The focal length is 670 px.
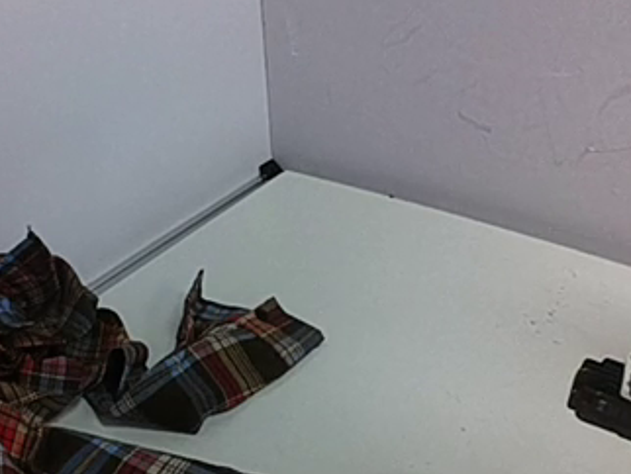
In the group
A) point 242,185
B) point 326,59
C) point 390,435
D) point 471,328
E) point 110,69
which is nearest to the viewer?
point 390,435

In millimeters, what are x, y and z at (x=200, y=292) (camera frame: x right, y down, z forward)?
(-111, 54, 640)

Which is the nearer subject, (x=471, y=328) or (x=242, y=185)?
(x=471, y=328)

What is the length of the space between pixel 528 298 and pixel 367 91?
34.3 centimetres

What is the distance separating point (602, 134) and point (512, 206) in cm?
15.1

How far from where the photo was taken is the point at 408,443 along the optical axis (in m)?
0.50

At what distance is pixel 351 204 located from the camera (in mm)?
838

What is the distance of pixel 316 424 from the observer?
0.52 meters

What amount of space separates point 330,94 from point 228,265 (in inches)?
11.39

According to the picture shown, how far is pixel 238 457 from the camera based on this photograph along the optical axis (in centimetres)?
49.0

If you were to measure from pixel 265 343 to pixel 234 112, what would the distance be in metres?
0.40

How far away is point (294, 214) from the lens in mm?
819

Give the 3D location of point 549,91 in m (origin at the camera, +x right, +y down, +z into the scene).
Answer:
(0.263, -0.163, 0.707)

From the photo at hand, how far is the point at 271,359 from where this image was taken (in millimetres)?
566

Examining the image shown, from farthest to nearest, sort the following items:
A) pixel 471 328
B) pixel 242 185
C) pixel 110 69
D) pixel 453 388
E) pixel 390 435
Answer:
pixel 242 185 > pixel 110 69 > pixel 471 328 > pixel 453 388 > pixel 390 435

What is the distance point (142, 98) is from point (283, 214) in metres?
0.22

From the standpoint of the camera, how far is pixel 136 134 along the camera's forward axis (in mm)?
731

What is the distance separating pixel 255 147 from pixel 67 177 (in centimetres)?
33.2

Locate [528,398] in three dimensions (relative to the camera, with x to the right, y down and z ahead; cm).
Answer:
(18.1, 13.3, 53.3)

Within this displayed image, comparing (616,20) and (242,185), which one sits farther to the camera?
(242,185)

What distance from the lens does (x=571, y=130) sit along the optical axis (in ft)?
2.33

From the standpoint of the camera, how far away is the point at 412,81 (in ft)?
2.62

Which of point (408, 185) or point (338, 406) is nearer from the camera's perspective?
point (338, 406)
